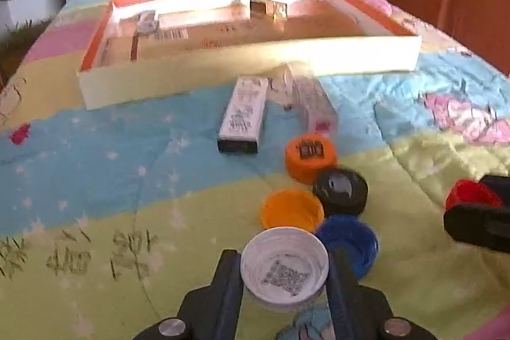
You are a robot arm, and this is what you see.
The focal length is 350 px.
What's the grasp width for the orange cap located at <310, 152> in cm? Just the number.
3.2
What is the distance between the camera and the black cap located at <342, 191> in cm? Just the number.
18.0
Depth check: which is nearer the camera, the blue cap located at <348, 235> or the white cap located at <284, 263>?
white cap
